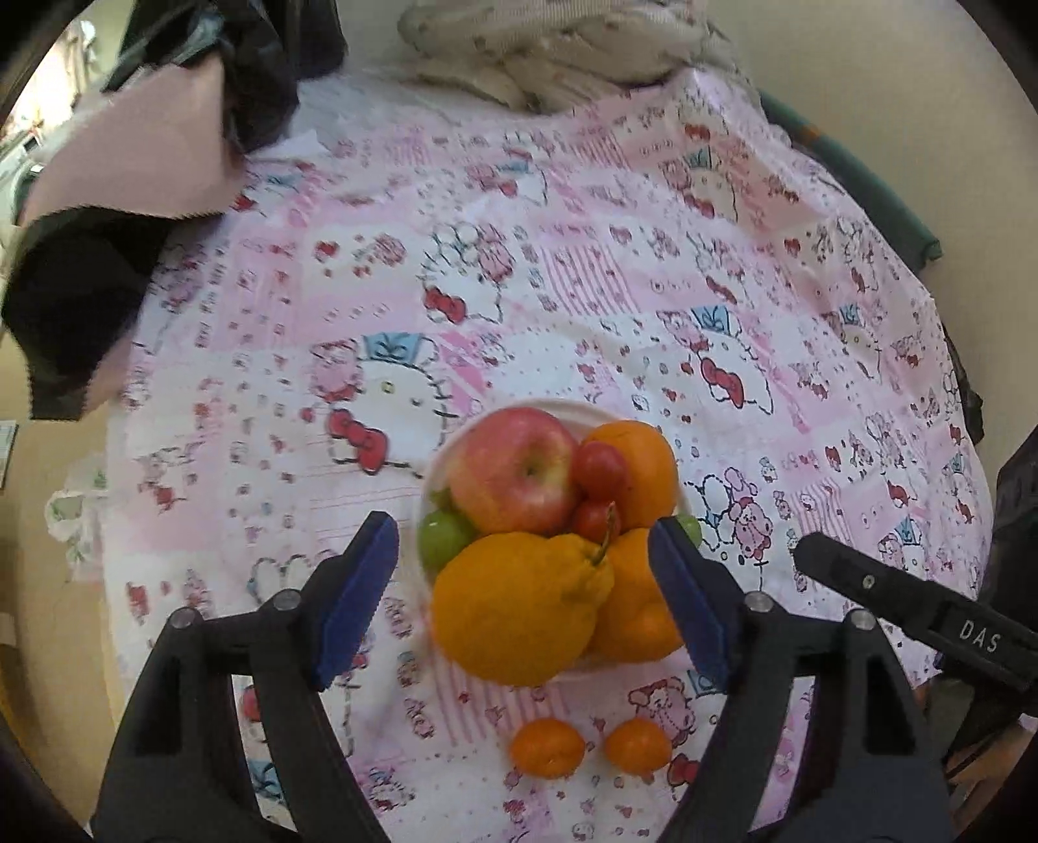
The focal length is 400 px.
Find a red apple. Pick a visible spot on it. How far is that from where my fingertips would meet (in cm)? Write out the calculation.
Where the fingertips would meet: at (520, 519), depth ≈ 13.1 cm
Red apple: at (510, 481), depth ≈ 21.8 cm
Ahead = object depth − fingertip depth = 21.8 − 13.1 = 8.7 cm
Right of the fingertips ≈ -0.6 cm
Down from the fingertips ≈ 0.1 cm
Straight-line distance = √(ahead² + right² + down²) = √(8.7² + (-0.6)² + 0.1²) = 8.7 cm
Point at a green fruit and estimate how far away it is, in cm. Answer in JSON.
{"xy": [445, 534], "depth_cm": 21.9}
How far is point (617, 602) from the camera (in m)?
0.19
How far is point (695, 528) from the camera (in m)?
0.25
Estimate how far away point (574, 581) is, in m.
0.16
